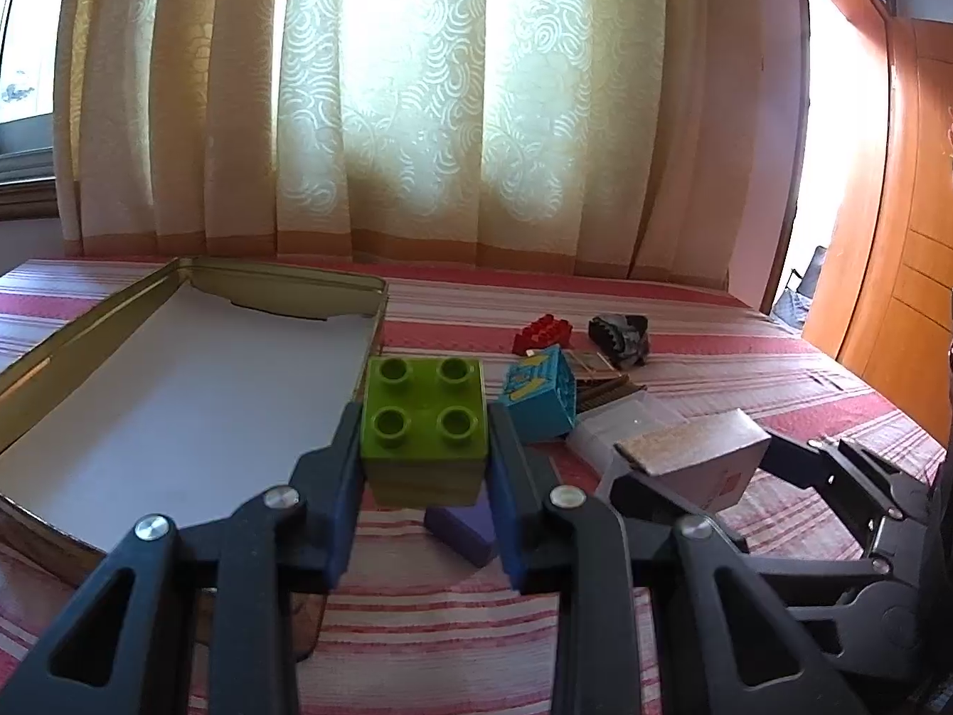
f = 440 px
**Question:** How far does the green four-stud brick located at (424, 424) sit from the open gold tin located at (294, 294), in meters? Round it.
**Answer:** I'd say 0.29 meters.

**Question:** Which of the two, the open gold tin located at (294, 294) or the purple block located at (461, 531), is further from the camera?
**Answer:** It would be the open gold tin.

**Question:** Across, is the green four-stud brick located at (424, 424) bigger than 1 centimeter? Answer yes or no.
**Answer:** yes

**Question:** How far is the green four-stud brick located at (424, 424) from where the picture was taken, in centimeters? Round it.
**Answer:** The depth is 10 centimeters.

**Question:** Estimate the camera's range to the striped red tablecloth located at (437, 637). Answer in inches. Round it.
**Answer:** That's 5 inches.

